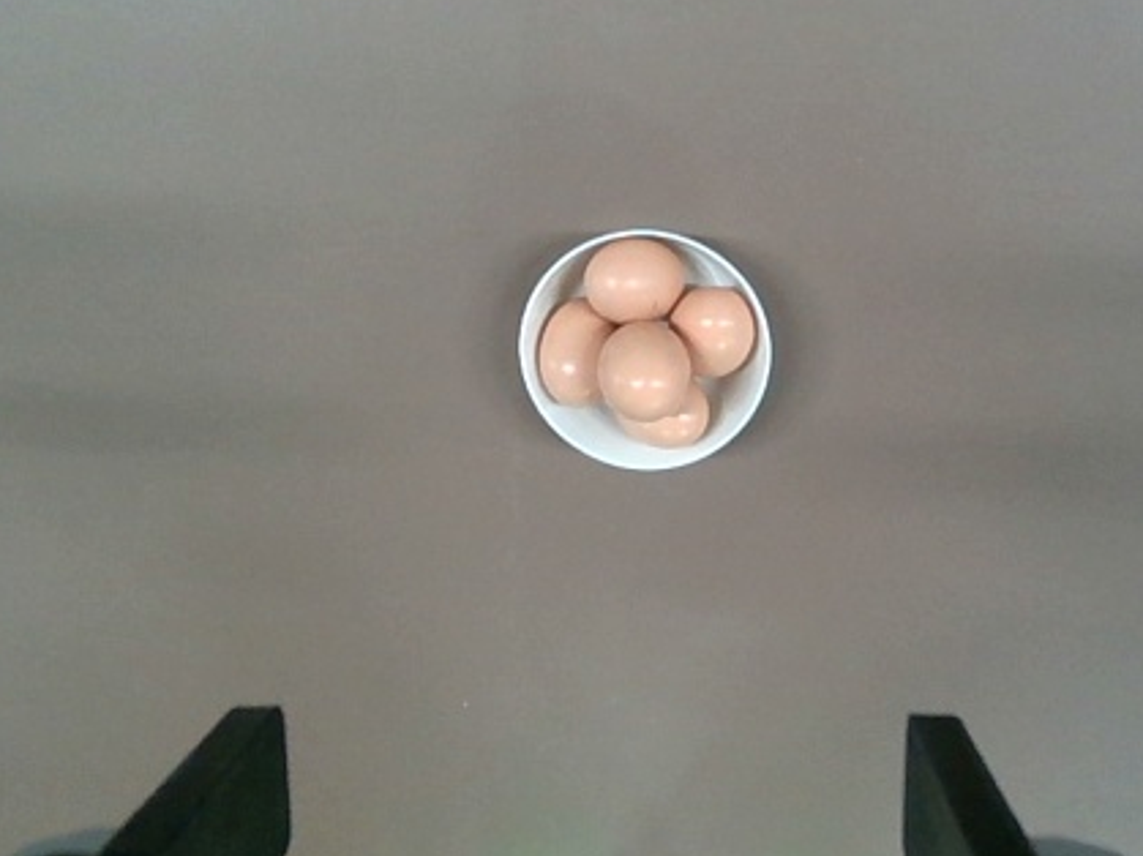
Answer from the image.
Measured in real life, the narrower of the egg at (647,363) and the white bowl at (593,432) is the egg.
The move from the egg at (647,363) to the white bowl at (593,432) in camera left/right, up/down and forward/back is 1.1 in to the left, 1.3 in down and 1.7 in forward.
